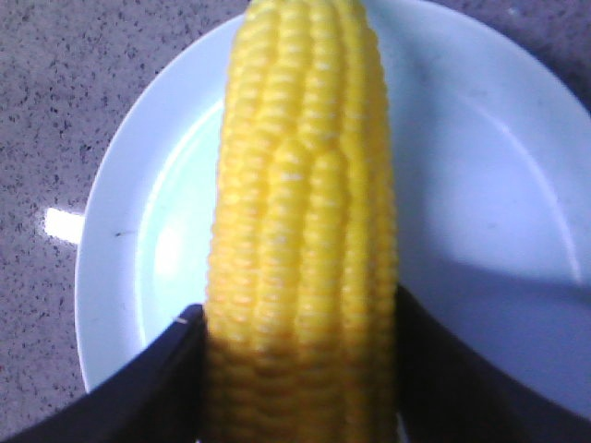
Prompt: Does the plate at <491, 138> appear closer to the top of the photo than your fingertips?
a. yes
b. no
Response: a

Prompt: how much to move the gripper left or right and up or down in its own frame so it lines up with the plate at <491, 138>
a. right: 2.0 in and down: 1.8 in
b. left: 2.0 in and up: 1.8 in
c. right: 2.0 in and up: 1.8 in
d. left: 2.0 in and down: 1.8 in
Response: c

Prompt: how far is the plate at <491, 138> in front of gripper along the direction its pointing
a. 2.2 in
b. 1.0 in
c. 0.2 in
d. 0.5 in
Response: b

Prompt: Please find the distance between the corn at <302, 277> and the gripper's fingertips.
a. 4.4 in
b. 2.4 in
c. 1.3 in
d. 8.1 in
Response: c

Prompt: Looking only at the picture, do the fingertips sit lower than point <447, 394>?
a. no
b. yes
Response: a

